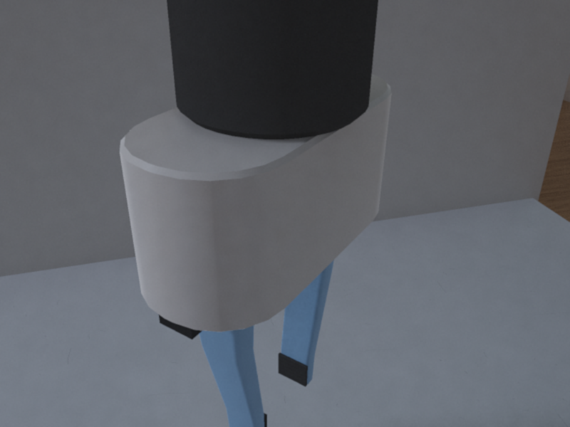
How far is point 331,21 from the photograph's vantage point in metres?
0.16

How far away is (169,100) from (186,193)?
0.54 metres

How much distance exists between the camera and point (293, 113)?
0.561ft

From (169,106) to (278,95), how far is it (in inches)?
21.11

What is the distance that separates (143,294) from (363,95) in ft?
0.34

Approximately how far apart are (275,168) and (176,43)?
5.4cm

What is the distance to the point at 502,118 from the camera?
0.82 m

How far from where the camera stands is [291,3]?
0.15 metres

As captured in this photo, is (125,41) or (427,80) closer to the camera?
(125,41)

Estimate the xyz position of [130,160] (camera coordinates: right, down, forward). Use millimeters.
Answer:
(-46, -16, 166)

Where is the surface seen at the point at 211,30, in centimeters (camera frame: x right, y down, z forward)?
(-2.2, -5.4, 16.2)

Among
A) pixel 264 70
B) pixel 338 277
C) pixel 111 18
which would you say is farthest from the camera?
pixel 338 277

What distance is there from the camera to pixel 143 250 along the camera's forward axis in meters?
0.18

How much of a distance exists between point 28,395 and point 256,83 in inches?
19.58

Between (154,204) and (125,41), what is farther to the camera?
(125,41)

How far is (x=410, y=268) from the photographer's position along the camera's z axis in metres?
0.73

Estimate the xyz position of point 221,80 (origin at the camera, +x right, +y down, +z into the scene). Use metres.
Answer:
(-0.020, -0.041, 0.169)

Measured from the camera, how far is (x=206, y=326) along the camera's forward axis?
183 mm

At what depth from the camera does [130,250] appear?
753 mm

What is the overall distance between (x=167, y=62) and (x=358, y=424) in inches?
17.77

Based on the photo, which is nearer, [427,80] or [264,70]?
[264,70]

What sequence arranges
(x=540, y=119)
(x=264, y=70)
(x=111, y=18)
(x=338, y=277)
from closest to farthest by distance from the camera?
1. (x=264, y=70)
2. (x=111, y=18)
3. (x=338, y=277)
4. (x=540, y=119)

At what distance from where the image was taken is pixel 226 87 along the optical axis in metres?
0.17
